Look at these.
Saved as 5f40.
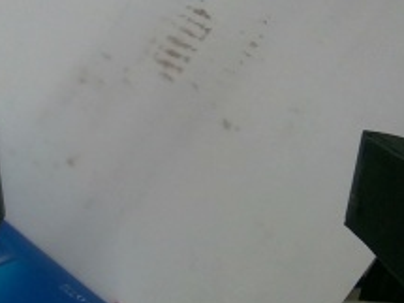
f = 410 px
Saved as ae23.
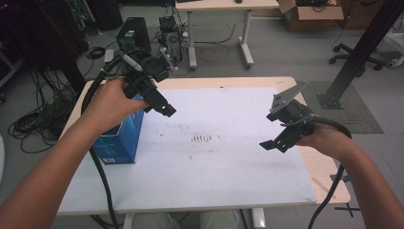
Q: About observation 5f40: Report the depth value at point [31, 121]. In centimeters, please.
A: 36.0
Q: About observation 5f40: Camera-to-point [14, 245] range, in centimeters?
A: 33.0
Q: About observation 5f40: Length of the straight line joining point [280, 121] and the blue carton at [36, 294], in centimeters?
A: 24.3
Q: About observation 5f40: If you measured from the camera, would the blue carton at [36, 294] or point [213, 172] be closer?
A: blue carton at [36, 294]
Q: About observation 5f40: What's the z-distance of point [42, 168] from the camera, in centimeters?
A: 35.9
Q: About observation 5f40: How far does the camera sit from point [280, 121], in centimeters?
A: 36.8
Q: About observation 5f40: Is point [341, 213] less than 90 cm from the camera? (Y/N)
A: Y
